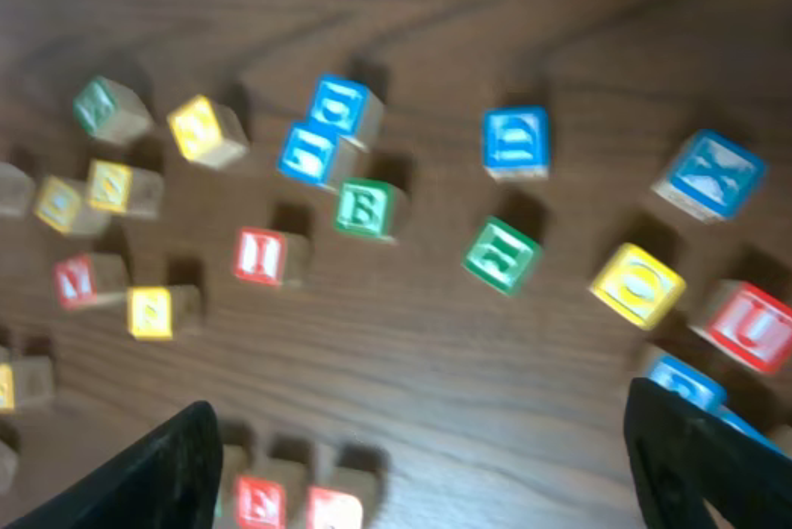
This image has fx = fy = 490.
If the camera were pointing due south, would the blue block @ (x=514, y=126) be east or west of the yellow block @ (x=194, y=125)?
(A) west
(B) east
(A)
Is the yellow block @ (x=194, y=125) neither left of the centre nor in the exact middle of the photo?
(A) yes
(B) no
(B)
